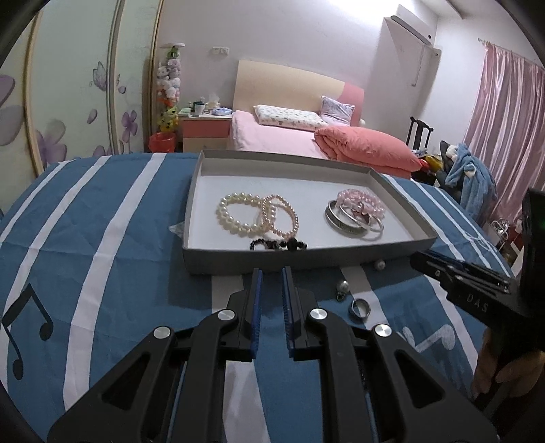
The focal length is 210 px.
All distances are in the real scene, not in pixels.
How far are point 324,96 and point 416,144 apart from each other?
133.6 cm

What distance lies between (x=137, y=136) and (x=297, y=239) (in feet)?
6.395

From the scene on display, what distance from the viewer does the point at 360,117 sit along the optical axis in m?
2.245

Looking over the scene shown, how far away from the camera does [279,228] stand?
23.9 cm

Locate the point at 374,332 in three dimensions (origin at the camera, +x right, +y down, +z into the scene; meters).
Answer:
(0.036, 0.040, 0.061)

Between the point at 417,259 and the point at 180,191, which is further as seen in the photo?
the point at 180,191

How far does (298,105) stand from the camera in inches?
77.17

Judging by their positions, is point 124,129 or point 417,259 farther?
point 124,129

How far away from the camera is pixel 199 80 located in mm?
1648

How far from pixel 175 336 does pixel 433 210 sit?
53.2cm

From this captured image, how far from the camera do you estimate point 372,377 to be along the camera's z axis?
5.0 centimetres

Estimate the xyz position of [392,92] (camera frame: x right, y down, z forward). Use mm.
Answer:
(1599, -1702, 2053)

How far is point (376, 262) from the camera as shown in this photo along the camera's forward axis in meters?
0.215

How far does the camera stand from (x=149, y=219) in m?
0.213

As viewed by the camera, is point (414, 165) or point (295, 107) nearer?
point (414, 165)

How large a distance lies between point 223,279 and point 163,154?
293 mm

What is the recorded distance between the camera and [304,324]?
0.240 ft
